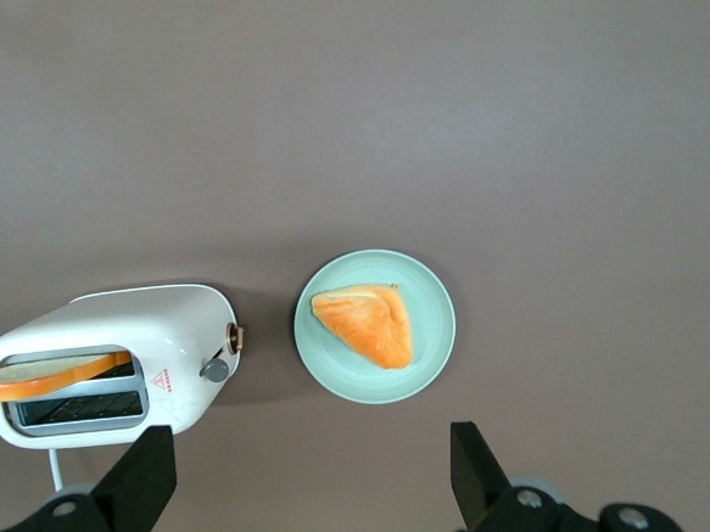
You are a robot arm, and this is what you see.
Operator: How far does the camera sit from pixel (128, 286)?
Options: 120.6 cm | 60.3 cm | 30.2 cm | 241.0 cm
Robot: 60.3 cm
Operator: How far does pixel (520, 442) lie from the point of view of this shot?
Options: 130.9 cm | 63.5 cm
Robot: 63.5 cm
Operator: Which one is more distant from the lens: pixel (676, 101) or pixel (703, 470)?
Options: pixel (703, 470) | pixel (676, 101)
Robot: pixel (703, 470)
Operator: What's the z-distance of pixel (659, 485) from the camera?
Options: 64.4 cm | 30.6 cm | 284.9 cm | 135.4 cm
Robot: 64.4 cm
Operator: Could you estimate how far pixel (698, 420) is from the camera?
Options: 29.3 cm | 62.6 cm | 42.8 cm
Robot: 62.6 cm
